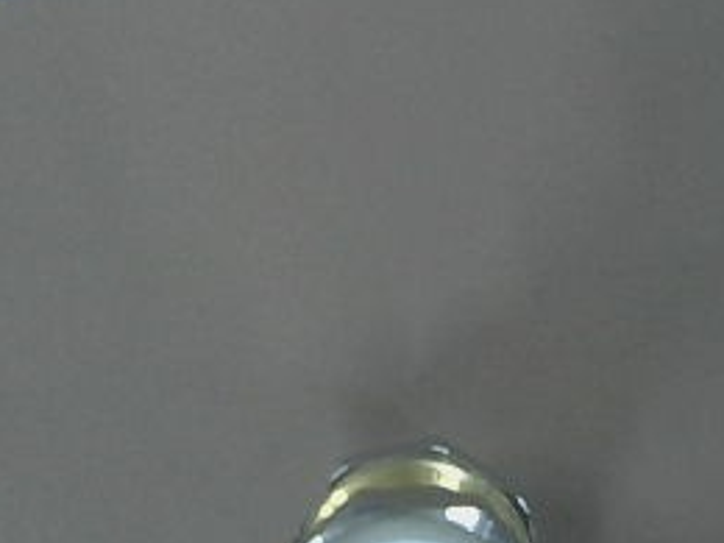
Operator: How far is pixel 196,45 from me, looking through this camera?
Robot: 25.0 cm.
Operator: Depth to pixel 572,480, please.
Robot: 24.8 cm.
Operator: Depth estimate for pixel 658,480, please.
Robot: Looks like 24.7 cm.
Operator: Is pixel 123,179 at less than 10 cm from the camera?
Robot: Nope
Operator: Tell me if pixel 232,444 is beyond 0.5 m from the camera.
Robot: Nope
